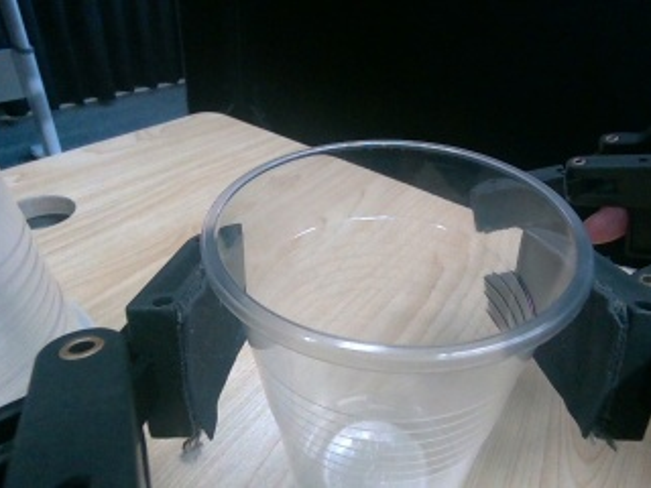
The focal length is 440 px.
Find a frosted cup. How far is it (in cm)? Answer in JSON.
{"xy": [397, 255], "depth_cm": 13.5}
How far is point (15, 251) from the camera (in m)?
0.10
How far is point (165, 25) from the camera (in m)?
2.20
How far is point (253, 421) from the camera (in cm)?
21.3
